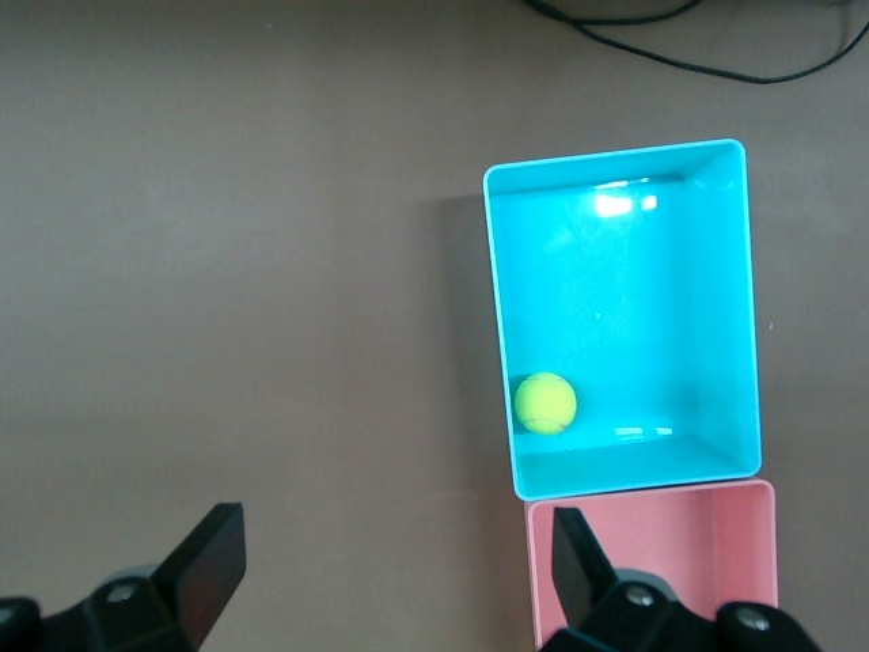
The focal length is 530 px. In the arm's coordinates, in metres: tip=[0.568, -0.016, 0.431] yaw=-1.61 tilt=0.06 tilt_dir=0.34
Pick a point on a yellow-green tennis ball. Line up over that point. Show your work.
Yellow-green tennis ball: at (545, 404)
Where the gripper would land: (433, 356)
Error right in the picture ≈ 0.116 m
Error up in the picture ≈ -0.043 m
Picture right, in the arm's axes = (cos(yaw), sin(yaw)) = (cos(-1.61), sin(-1.61)) = (-0.039, -0.999)
Picture up, in the arm's axes = (-sin(yaw), cos(yaw)) = (0.999, -0.039)
Move = error right · picture right + error up · picture up = 0.116 · (-0.039, -0.999) + (-0.043) · (0.999, -0.039) = (-0.047, -0.114) m
Goal = tip + move = (0.568, -0.016) + (-0.047, -0.114) = (0.521, -0.130) m
Length of the move = √((-0.047)² + (-0.114)²) = 0.123 m
Lined up already (within 0.02 m)? 0.123 ≥ 0.02, so no
